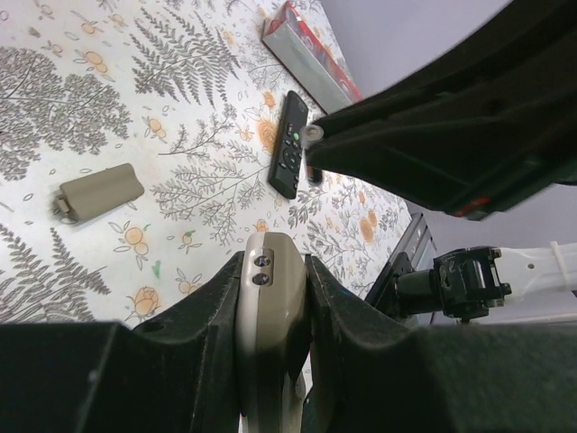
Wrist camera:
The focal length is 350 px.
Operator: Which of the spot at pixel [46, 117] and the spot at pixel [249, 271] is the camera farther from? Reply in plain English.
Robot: The spot at pixel [46, 117] is further away.
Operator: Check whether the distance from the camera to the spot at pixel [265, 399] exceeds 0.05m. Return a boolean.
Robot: true
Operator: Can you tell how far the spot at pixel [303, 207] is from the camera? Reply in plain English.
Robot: Close to 0.411m.
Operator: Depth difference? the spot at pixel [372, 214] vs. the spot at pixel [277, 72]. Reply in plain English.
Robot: Something like 0.112m.
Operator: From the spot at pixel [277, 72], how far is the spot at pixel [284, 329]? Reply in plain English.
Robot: They're about 0.425m apart.
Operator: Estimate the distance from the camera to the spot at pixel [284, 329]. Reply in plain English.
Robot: 0.094m from the camera.
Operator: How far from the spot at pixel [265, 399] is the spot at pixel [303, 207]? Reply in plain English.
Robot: Somewhere around 0.320m.
